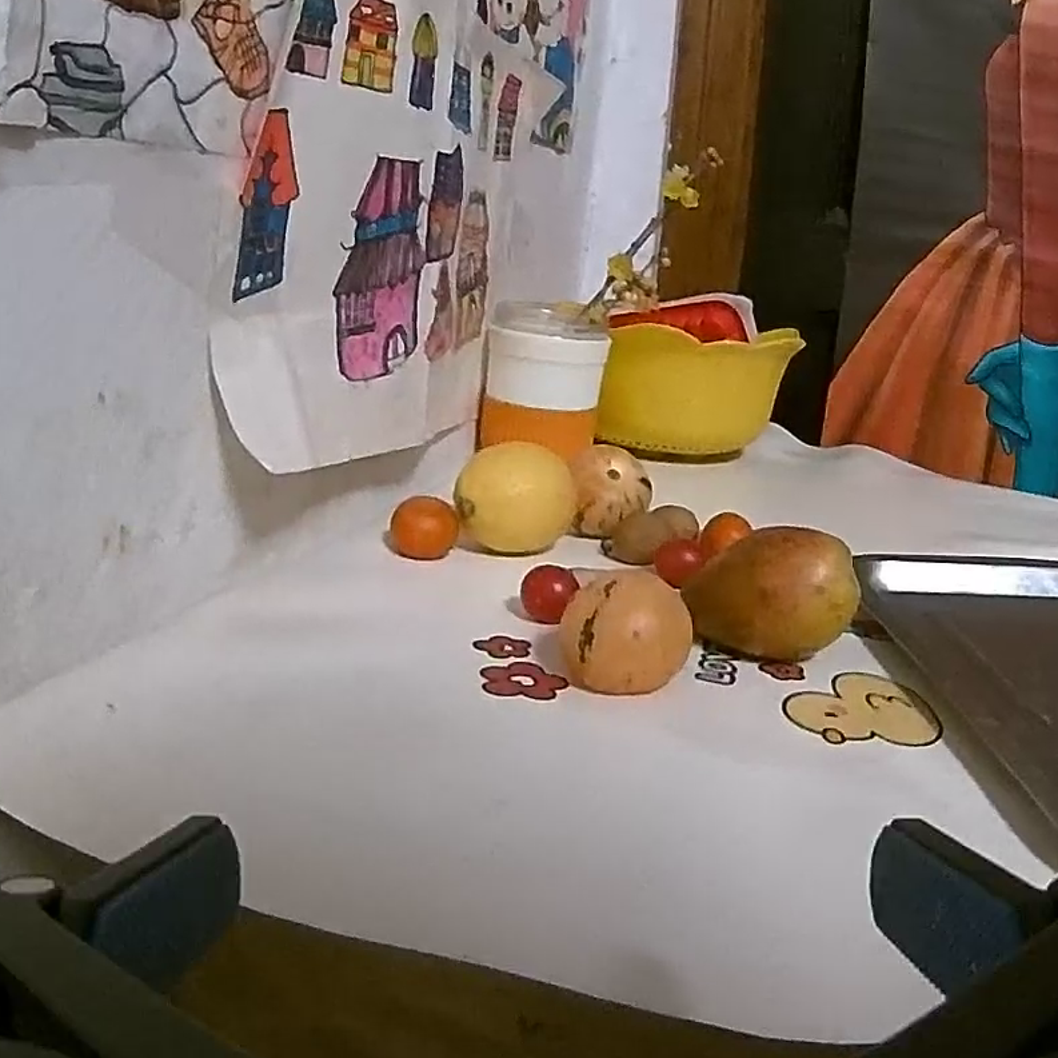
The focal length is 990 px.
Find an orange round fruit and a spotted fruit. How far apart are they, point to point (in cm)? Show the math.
Orange round fruit: at (626, 631), depth ≈ 34.0 cm
Spotted fruit: at (613, 490), depth ≈ 52.1 cm
Gap in the image plane ≈ 6.6 cm
Depth gap = 52.1 - 34.0 = 18.1 cm
Total distance = √(gap in the image plane² + depth gap²) = √(6.6² + 18.1²) = 19.3 cm
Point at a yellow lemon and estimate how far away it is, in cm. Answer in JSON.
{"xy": [518, 496], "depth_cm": 47.4}
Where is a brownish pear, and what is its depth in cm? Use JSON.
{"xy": [774, 591], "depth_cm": 37.3}
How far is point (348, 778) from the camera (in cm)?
27.5
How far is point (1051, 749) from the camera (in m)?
0.333
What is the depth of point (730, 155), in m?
0.842
